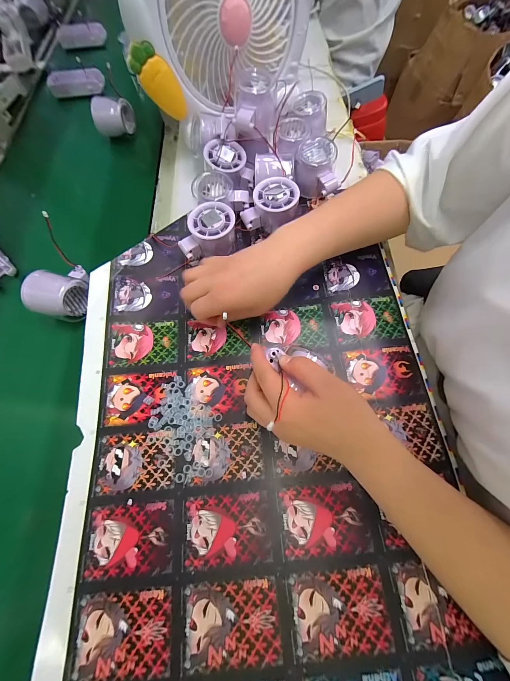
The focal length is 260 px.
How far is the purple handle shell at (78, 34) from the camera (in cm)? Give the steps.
Edges: (57, 37), (107, 34)
Real size ≈ 11.8 cm
Apparent size = √((107 - 57)² + (37 - 34)²) = 50 px
Depth = focal length × real size / apparent size = 260 × 11.8 / 50 = 61.4 cm
